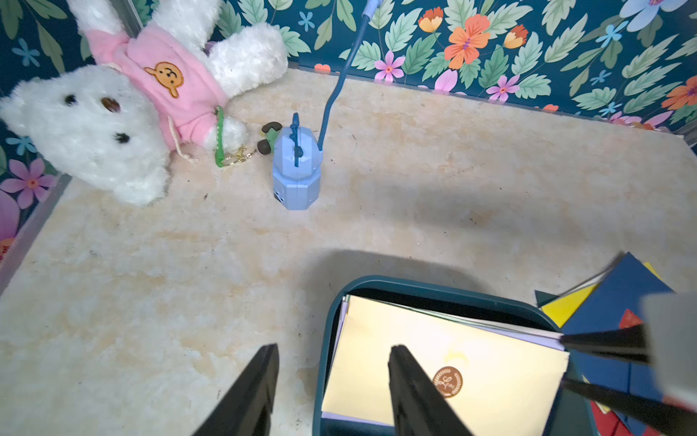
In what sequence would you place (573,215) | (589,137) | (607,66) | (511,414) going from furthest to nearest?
(589,137)
(607,66)
(573,215)
(511,414)

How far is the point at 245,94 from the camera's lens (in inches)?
16.41

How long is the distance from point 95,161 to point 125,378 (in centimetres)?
20.6

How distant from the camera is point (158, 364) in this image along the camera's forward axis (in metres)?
0.241

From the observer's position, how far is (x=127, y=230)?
29.2 cm

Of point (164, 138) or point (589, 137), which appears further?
point (589, 137)

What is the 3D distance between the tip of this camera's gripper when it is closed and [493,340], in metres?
0.189

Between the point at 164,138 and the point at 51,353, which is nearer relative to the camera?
the point at 51,353

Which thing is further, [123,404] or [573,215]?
[573,215]

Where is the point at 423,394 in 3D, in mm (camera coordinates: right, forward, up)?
(23, 66, -44)

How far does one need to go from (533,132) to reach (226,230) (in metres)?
0.584

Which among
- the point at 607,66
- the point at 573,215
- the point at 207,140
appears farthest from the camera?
the point at 607,66

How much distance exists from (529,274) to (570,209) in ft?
0.535

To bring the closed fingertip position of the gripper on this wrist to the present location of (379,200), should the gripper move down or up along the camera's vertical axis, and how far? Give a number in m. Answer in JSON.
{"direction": "up", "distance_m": 0.076}

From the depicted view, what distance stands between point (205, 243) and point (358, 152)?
0.255 meters

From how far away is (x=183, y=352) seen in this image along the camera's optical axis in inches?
9.76

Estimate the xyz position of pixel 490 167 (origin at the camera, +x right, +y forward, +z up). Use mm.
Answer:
(267, 425, 84)

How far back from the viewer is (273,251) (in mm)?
305

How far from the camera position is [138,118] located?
0.260m

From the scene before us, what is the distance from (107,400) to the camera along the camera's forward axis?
0.735 feet

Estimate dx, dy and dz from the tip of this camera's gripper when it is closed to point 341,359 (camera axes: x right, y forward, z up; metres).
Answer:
(0.003, 0.112, -0.062)

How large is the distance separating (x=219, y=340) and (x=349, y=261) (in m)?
0.165

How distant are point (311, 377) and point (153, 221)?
25.6cm

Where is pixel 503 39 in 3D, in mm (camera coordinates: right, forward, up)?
(294, 432, 299)

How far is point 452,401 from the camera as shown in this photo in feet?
0.215

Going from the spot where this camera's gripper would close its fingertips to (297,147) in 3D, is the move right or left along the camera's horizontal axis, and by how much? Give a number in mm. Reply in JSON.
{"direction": "left", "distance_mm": 43}

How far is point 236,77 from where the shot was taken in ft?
1.144
